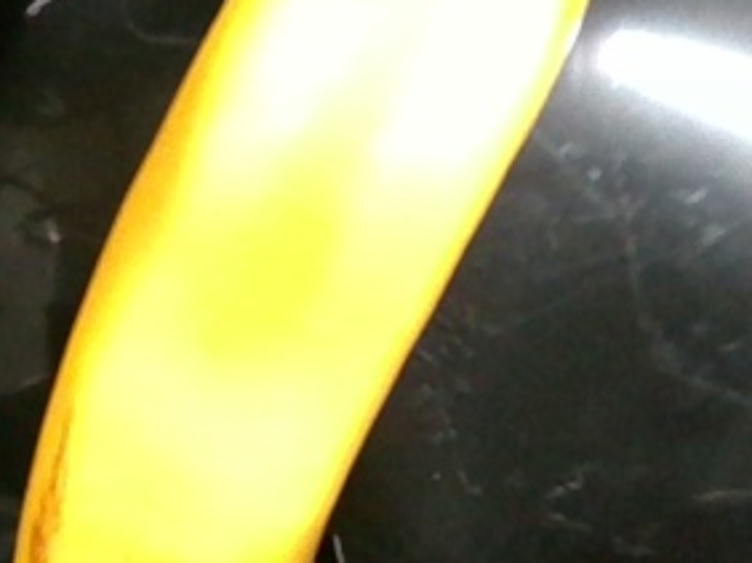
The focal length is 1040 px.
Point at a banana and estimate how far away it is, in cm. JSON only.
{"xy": [369, 78], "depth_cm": 9.9}
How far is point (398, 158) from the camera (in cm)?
10.0
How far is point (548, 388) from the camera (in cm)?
16.7
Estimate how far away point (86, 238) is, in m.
0.17
